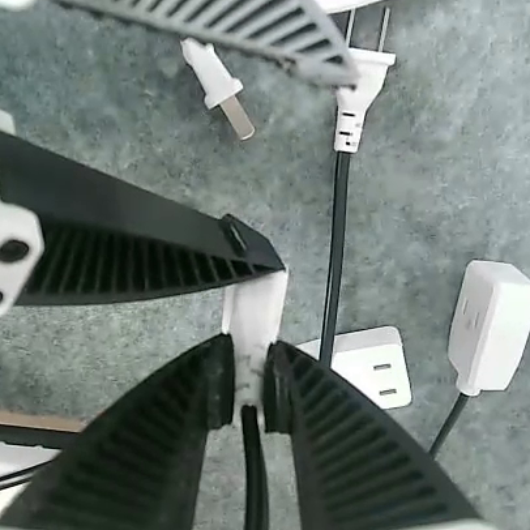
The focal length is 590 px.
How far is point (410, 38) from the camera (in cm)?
22.3
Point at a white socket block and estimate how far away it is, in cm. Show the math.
Pixel: (494, 320)
Edges: (452, 320), (526, 339)
Size in pixels = √((526 − 452)² + (339 − 320)²) = 76 px
Physical size ≈ 3.2 cm
Depth = focal length × physical size ÷ size in pixels = 590 × 3.2 ÷ 76 = 24.8 cm
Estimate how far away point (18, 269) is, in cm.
9.1
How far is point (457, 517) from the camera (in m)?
0.08
